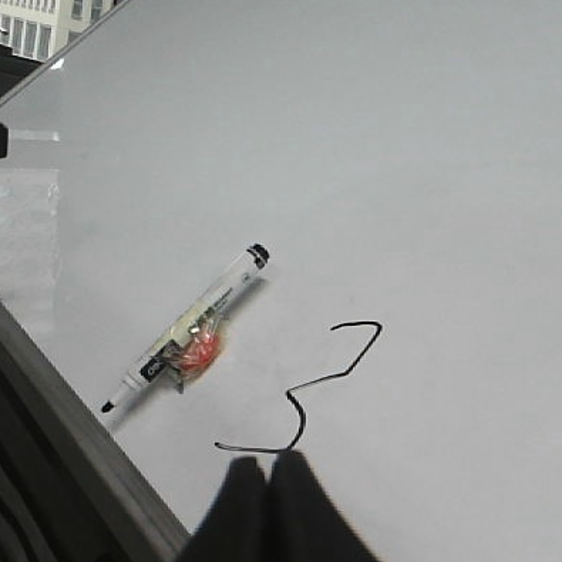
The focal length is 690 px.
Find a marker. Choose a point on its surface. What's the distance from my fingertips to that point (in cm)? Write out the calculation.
Where the fingertips would meet: pixel (274, 505), depth ≈ 11.7 cm
Marker: pixel (241, 273), depth ≈ 42.7 cm
Ahead = object depth - fingertip depth = 42.7 - 11.7 = 31.0 cm
Right of the fingertips ≈ -1.9 cm
Down from the fingertips ≈ -5.8 cm
Total distance = sqrt(ahead^2 + right^2 + down^2) = sqrt(31.0^2 + (-1.9)^2 + (-5.8)^2) = 31.6 cm
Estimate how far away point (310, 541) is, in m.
0.084
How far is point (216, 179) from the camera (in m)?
0.550
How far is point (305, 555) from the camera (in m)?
0.081
